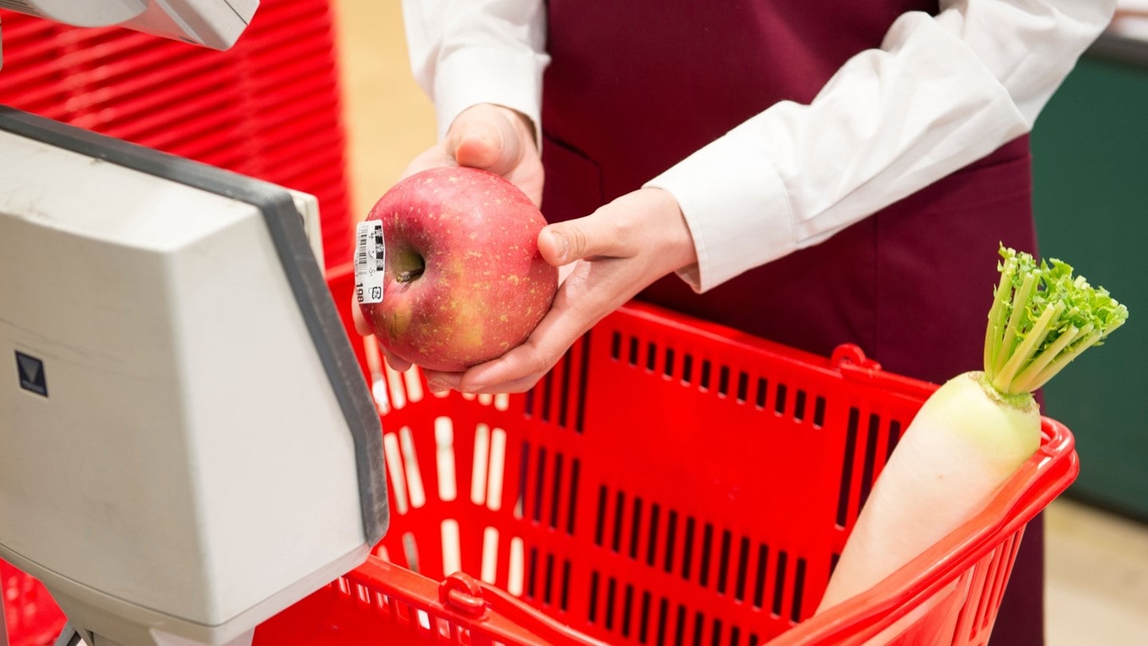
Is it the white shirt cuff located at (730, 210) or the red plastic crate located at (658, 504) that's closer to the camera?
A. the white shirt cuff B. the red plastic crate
A. the white shirt cuff
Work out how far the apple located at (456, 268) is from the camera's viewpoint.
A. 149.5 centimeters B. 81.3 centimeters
B. 81.3 centimeters
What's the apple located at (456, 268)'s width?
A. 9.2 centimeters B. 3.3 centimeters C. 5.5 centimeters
A. 9.2 centimeters
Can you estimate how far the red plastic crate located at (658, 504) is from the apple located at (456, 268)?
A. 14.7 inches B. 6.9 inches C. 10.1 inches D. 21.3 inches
C. 10.1 inches
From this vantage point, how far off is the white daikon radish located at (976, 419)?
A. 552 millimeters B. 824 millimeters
B. 824 millimeters
